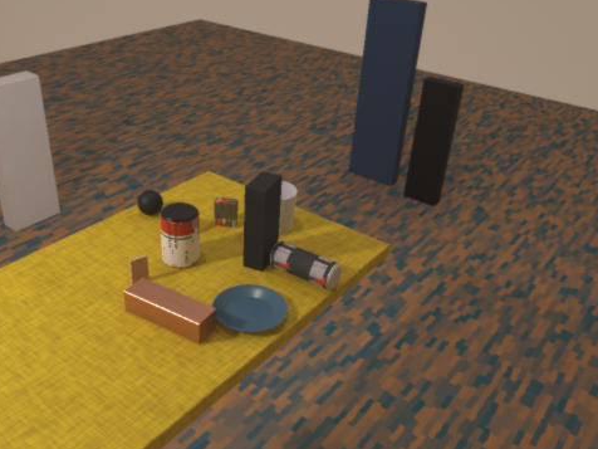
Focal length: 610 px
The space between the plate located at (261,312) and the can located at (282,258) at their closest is 6.3 cm.
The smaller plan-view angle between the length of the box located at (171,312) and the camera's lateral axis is 28 degrees.
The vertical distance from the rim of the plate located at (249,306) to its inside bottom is 1.1 cm.
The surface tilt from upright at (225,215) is 0 degrees.
